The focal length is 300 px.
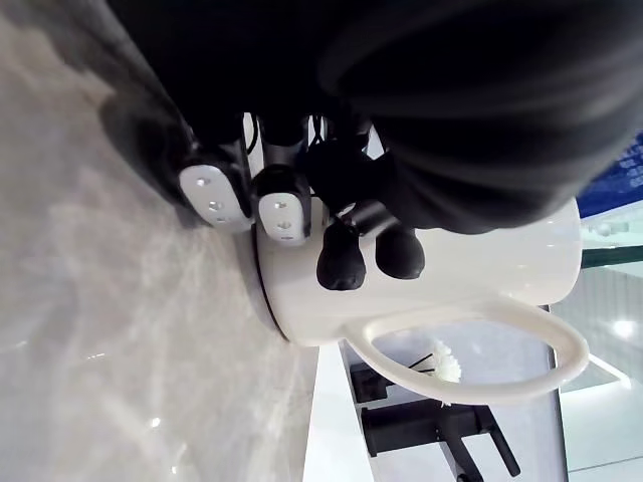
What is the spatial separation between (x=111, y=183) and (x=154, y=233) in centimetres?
1.8

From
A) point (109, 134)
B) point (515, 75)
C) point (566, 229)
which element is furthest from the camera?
point (566, 229)

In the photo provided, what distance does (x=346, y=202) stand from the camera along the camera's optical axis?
91 millimetres

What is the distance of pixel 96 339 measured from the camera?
69 millimetres

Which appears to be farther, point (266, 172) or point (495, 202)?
point (266, 172)

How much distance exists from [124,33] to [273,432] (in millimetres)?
165

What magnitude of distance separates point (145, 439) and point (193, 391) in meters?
0.020

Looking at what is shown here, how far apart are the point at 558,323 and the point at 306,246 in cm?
12.7

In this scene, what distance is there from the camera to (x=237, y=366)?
0.128 metres

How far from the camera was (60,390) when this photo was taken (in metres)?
0.062

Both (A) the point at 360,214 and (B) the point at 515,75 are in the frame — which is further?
(A) the point at 360,214

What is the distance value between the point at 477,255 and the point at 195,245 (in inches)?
4.88

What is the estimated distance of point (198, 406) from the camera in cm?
10.4

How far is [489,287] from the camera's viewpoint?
0.498 feet

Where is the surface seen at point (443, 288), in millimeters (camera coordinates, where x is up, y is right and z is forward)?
(-18, 56, 153)

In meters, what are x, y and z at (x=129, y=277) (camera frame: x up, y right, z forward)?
(-0.006, -0.053, 0.079)

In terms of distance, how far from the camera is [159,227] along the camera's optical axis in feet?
0.289

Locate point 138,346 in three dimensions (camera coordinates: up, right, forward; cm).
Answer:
(-2.6, -5.4, 8.3)

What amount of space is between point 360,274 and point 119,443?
8.0 centimetres

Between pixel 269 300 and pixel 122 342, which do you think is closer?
pixel 122 342

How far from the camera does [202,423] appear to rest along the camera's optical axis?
10.5 cm

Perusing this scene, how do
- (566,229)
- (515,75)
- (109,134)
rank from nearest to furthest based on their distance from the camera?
1. (515,75)
2. (109,134)
3. (566,229)

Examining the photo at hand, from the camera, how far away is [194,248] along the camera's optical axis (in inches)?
4.24
